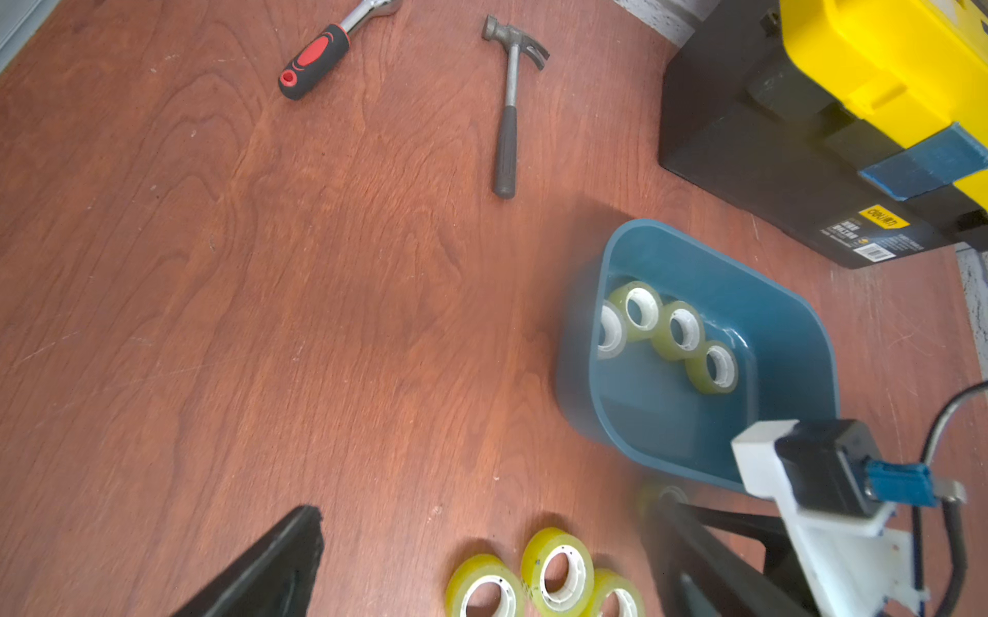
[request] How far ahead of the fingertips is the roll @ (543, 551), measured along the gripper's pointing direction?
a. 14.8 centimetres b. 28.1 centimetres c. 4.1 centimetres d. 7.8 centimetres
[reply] d
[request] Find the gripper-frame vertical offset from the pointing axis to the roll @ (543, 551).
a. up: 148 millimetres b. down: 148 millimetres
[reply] b
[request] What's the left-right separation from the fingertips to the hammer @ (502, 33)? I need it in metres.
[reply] right: 0.015 metres
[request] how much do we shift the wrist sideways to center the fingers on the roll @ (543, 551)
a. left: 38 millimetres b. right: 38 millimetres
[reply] b
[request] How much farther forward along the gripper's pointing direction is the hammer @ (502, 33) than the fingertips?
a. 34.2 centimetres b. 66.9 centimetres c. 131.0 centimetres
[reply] a
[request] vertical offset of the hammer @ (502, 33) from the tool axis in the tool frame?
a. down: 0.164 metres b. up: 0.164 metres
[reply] b
